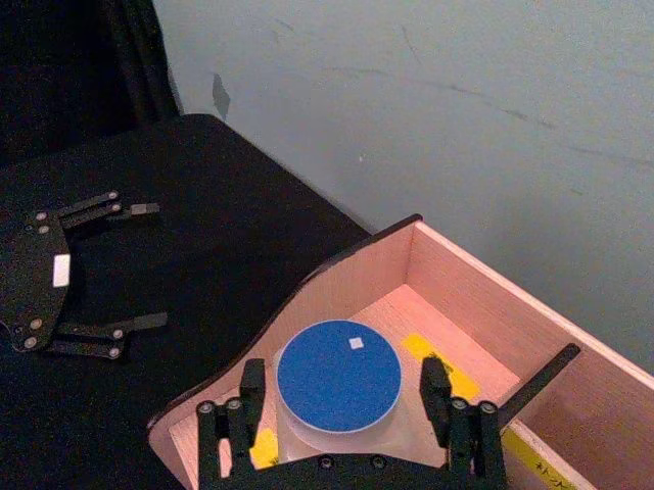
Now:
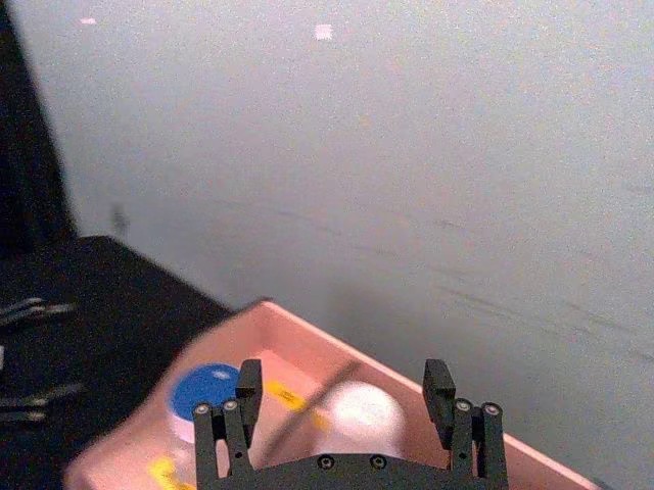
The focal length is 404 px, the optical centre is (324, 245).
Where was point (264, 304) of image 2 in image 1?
[417, 226]
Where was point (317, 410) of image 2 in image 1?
[517, 427]
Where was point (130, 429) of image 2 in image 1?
[227, 383]
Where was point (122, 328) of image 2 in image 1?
[220, 224]
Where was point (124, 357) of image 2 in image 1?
[222, 260]
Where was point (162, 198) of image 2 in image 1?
[269, 65]
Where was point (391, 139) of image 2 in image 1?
out of view
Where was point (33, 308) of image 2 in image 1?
[109, 207]
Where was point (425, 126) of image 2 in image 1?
out of view
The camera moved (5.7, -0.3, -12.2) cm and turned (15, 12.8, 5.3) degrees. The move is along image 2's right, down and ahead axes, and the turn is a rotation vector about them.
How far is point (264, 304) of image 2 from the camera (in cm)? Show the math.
Same point in image 1: (417, 226)
Lens distortion: small
With the camera's turn undone = (417, 226) rotated by (-15, -12.8, -5.3) degrees = (328, 328)
Shift in x = 328 - 264 = 64 px
Pixels from centre = 328 - 324 = 4 px
Depth = (focal length * move right - pixels from centre * move ahead) / shift = (404 * 5.7 - 4 * (-12.2)) / 64 = (2302.8 - (-48.8)) / 64 = 2351.6 / 64 = 36.7 cm
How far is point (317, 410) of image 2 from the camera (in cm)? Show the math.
Same point in image 1: (517, 427)
Lens distortion: small
With the camera's turn undone = (517, 427) rotated by (-15, -12.8, -5.3) degrees = (458, 533)
Shift in x = 458 - 317 = 141 px
Pixels from centre = 458 - 324 = 134 px
Depth = (focal length * move right - pixels from centre * move ahead) / shift = (404 * 5.7 - 134 * (-12.2)) / 141 = (2302.8 - (-1634.8)) / 141 = 3937.6 / 141 = 27.9 cm
